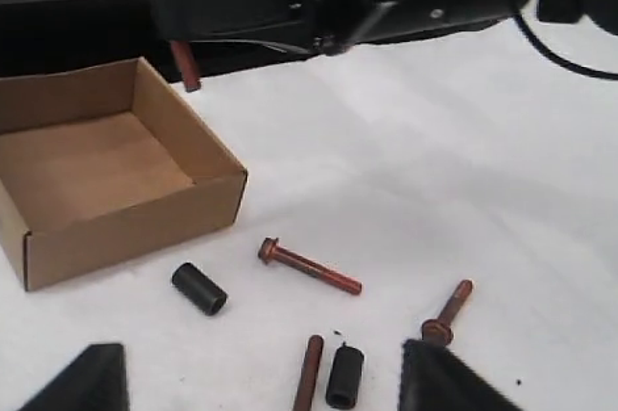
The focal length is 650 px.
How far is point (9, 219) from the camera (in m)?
0.363
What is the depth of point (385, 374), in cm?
39.4
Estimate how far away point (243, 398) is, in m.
0.362
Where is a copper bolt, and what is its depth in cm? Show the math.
Position in the image: (271, 252)
Edges: (260, 247), (361, 283)
Size in the image = √((361 − 260)² + (283 − 247)²) = 107 px
Actual size ≈ 7.2 cm
Distance = focal length × actual size ÷ size in the image = 650 × 7.2 ÷ 107 = 43.7 cm
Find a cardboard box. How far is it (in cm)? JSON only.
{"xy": [92, 168], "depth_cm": 47.1}
